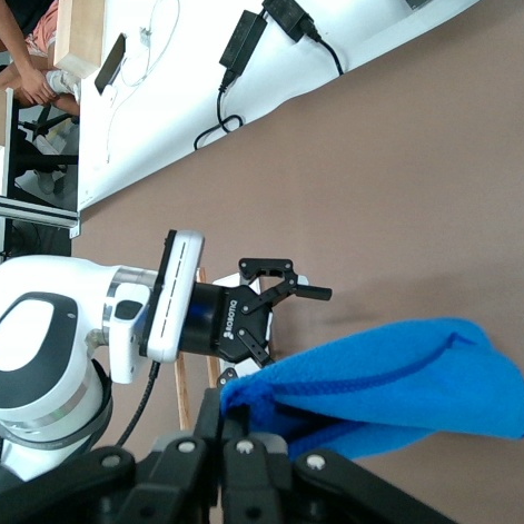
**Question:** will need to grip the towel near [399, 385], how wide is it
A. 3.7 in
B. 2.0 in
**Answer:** B. 2.0 in

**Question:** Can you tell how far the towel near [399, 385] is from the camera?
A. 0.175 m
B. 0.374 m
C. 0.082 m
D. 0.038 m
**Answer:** A. 0.175 m

